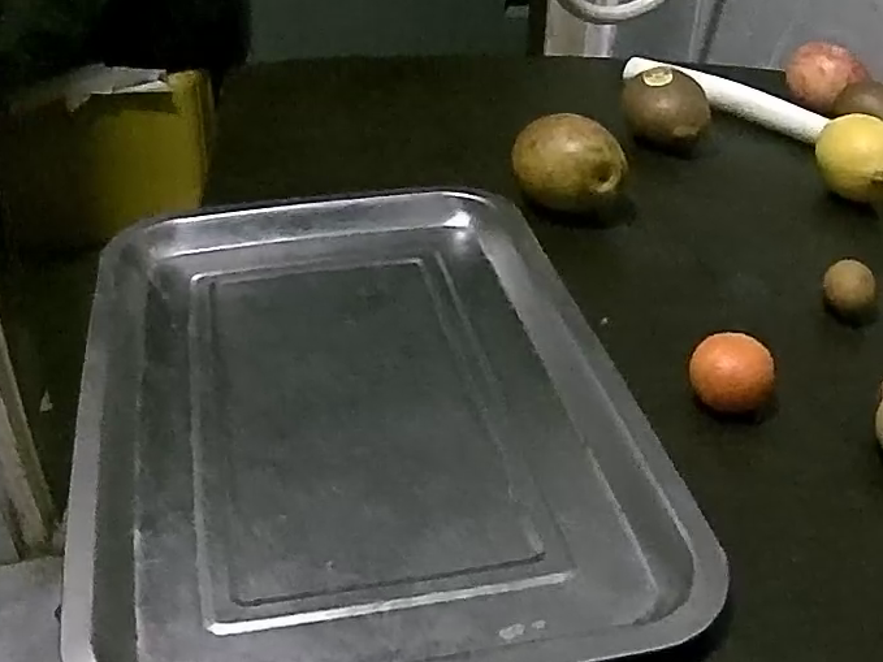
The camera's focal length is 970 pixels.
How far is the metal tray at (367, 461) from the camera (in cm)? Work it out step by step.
Physical size ≈ 21.1 cm
Edge pixels: (71, 486), (640, 411)
Size in the image = √((640 − 71)² + (486 − 411)²) = 574 px
Distance = focal length × physical size / size in the image = 970 × 21.1 / 574 = 35.7 cm
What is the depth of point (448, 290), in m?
0.449
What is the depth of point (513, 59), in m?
0.717
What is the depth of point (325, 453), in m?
0.358
